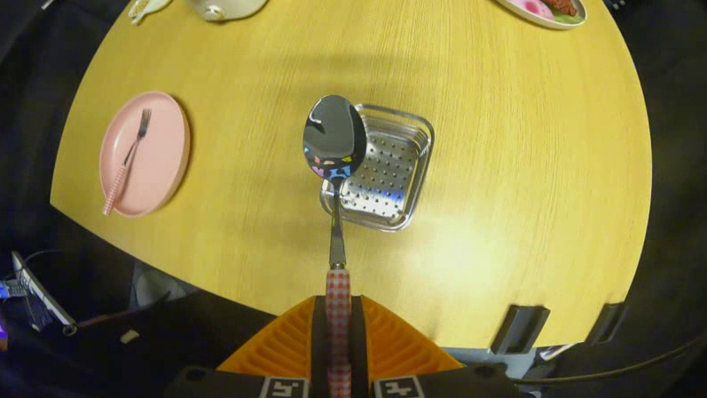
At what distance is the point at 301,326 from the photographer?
0.113 m

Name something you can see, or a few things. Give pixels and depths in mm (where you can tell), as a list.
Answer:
- shiny steel spoon (334,141)
- round pink plate (157,163): 355 mm
- round light-wood table (521,149): 284 mm
- square perforated metal cutlery holder (387,171): 299 mm

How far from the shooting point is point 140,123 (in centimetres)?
36.3

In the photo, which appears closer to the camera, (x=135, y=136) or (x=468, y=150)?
(x=468, y=150)

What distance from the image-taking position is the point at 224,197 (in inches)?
13.38

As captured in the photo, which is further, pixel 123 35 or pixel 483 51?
pixel 123 35

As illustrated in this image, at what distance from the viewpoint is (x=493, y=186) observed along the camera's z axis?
0.289 metres

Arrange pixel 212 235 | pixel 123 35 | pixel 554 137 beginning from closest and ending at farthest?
1. pixel 554 137
2. pixel 212 235
3. pixel 123 35

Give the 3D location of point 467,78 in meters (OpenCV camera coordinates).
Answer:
(0.137, -0.162, 0.300)

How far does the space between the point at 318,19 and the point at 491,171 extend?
1.093 feet

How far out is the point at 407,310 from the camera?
299mm

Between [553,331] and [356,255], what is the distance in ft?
0.927

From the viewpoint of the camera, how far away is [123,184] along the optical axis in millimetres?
364

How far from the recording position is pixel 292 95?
13.31 inches

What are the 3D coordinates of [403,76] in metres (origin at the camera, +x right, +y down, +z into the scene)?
(0.061, -0.166, 0.316)

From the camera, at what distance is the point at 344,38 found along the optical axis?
1.095 ft

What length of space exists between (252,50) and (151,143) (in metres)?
0.225

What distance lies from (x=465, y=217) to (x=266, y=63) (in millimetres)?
341
